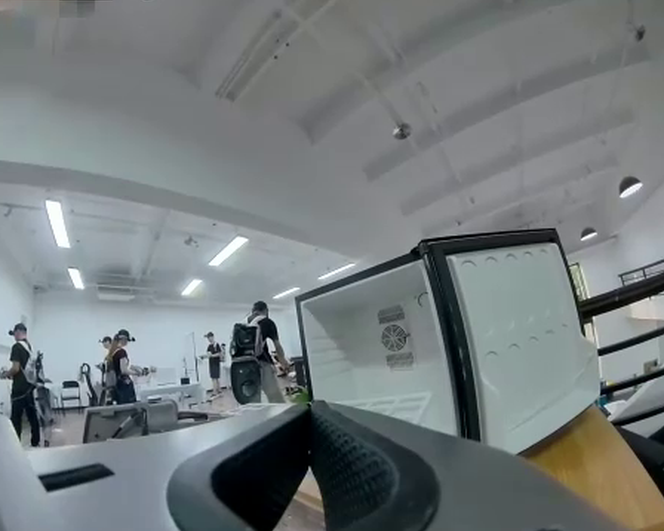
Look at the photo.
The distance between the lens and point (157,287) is 4.13 m.
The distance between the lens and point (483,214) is 4.08 m.
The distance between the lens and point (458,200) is 3.83 m.
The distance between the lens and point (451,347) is 0.35 m.
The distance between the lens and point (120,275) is 3.52 m.
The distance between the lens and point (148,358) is 3.47 m.
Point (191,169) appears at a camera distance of 1.37 m.
